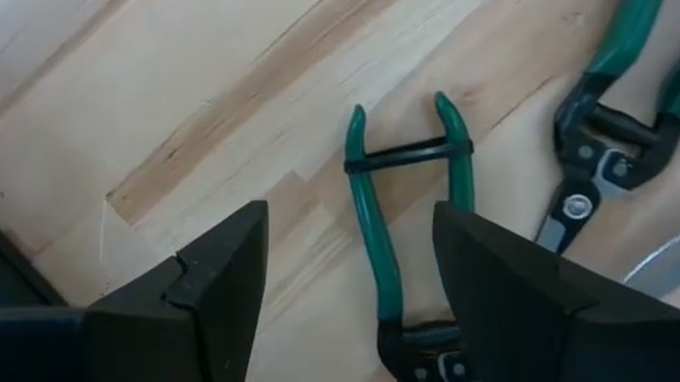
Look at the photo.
- fingertip distance (the green-handled pruners @ <374, 234>): 6.5cm
